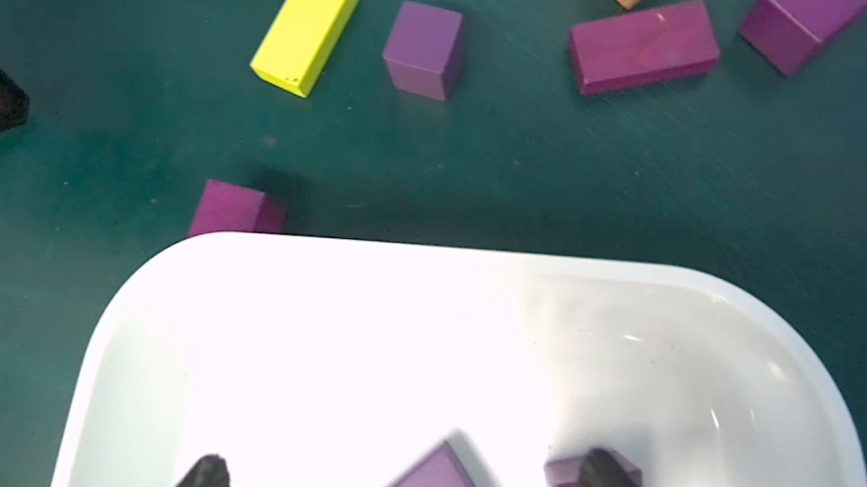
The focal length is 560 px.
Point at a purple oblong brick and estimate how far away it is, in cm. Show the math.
Pixel: (643, 47)
Edge pixels: (573, 62), (713, 33)
Size in the image = √((713 − 573)² + (62 − 33)²) = 143 px
Actual size ≈ 6.1 cm
Distance from the camera = focal length × actual size ÷ size in the image = 560 × 6.1 ÷ 143 = 23.9 cm
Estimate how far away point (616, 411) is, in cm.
22.5
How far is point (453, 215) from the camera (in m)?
0.261
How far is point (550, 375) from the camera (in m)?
0.233
